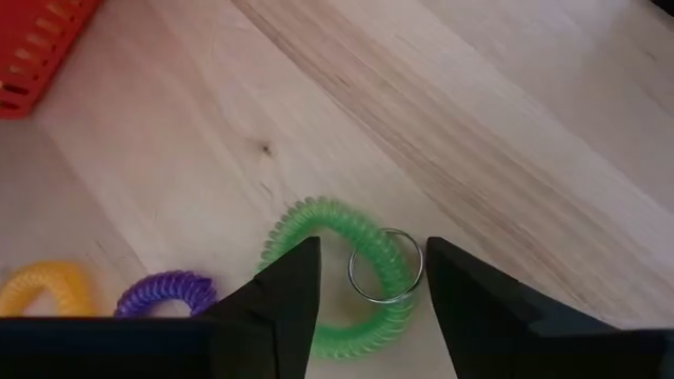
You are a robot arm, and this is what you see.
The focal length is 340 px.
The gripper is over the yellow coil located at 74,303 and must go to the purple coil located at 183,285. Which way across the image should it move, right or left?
Right.
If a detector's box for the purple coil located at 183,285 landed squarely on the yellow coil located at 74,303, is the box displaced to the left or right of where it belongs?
Left.
